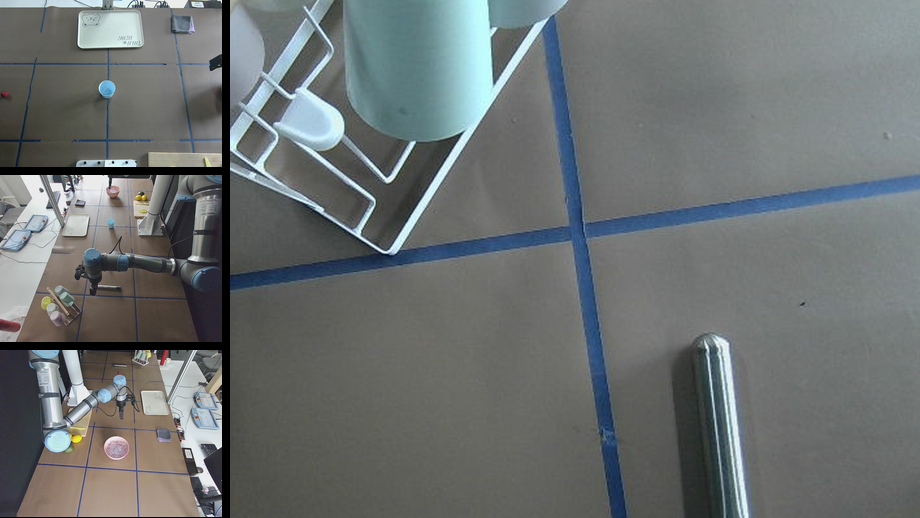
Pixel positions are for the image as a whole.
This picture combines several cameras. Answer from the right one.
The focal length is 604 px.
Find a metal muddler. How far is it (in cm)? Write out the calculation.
Location: (727, 480)
Opposite edges: (708, 474), (745, 470)
Span in the image = sqrt((745 - 708)^2 + (474 - 470)^2) = 37 px
Actual span: about 2.2 cm
Depth = focal length * actual span / span in the image = 604 * 2.2 / 37 = 35.9 cm
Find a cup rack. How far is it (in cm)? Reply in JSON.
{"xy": [312, 122], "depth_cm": 24.0}
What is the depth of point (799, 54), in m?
0.39
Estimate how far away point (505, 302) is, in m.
0.39
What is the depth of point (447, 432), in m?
0.39
